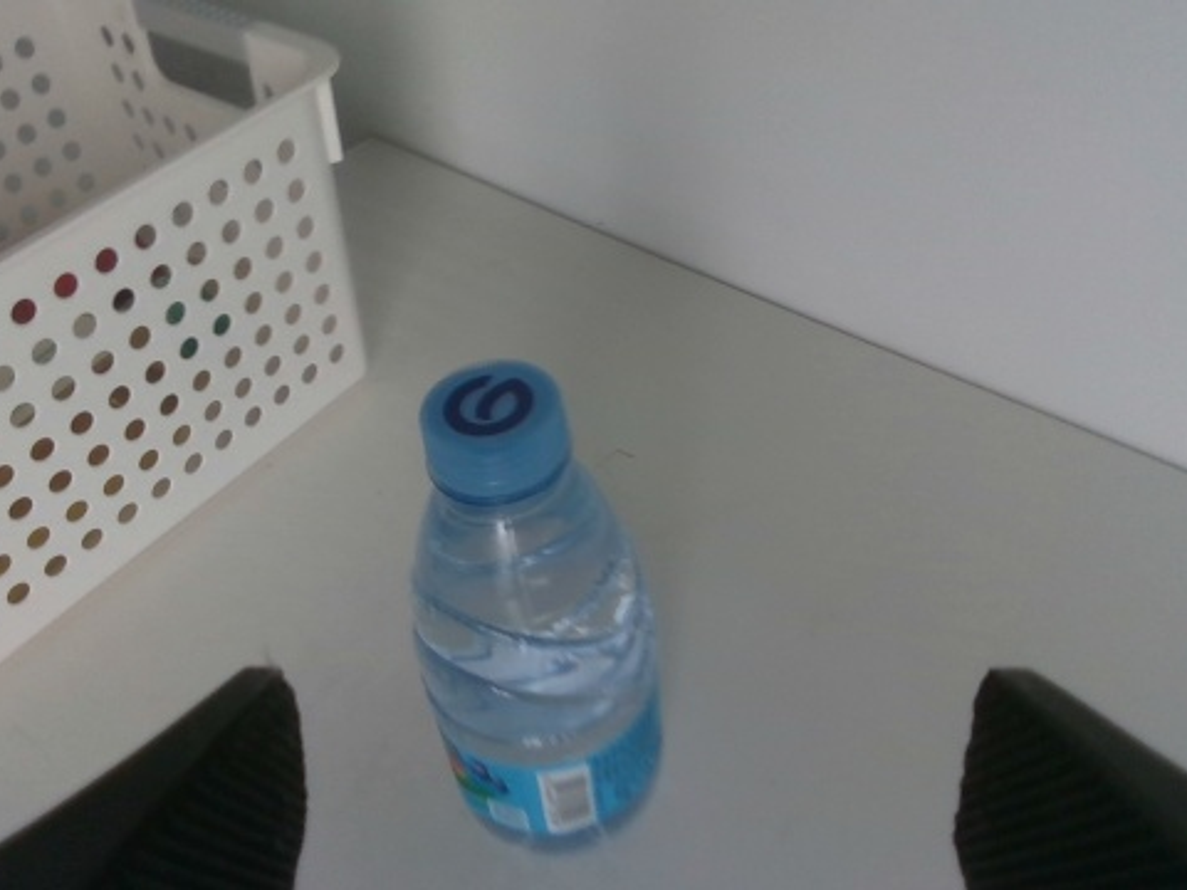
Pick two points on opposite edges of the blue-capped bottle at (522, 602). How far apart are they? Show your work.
Physical size: about 5.7 cm
Edges: (415, 613), (644, 590)
Apparent size = sqrt((644 - 415)^2 + (613 - 590)^2) = 230 px
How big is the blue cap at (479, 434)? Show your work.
Physical size: about 3.0 cm
Edges: (426, 444), (565, 419)
Apparent size = sqrt((565 - 426)^2 + (444 - 419)^2) = 141 px
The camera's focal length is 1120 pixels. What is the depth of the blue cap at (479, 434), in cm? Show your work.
Distance from the camera = focal length * physical size / apparent size = 1120 * 3.0 / 141 = 23.8 cm
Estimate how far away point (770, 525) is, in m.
0.429
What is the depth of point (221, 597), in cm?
43.0
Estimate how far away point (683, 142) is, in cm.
49.3
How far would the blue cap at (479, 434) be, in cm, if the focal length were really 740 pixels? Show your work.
Distance from the camera = focal length * physical size / apparent size = 740 * 3.0 / 141 = 15.7 cm
